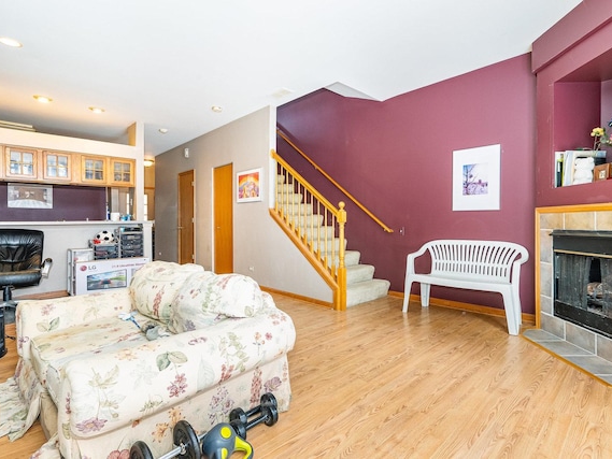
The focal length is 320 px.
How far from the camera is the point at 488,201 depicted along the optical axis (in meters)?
3.59

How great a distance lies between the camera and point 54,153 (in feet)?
15.8

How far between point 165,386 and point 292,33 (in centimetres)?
295

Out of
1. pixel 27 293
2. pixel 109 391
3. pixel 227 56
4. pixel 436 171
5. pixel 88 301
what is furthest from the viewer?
pixel 27 293

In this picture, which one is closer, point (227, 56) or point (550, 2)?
point (550, 2)

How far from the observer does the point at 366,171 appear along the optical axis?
4874mm

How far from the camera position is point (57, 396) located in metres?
1.42

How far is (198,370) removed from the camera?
133 centimetres

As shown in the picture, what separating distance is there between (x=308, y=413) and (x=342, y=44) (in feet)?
10.3

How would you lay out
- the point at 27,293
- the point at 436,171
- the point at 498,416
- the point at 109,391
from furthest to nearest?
the point at 27,293 > the point at 436,171 > the point at 498,416 > the point at 109,391

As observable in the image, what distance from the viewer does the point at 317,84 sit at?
4.04 meters

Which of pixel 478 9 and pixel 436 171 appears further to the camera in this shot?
pixel 436 171

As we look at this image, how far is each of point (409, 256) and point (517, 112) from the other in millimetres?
1920

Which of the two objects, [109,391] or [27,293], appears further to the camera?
[27,293]

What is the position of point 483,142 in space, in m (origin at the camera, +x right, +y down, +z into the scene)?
(2.04, -1.00, 3.62)

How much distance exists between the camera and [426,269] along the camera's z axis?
4126 millimetres

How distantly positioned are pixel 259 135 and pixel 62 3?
9.00 feet

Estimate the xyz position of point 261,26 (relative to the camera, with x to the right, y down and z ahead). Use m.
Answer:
(-0.38, -1.78, 2.83)

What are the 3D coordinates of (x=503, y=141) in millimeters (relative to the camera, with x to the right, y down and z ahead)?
(2177, -969, 3456)

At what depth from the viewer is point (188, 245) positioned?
682 centimetres

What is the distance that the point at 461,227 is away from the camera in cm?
381

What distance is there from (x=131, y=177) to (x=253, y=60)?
312 cm

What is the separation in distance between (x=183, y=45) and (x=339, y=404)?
3.38m
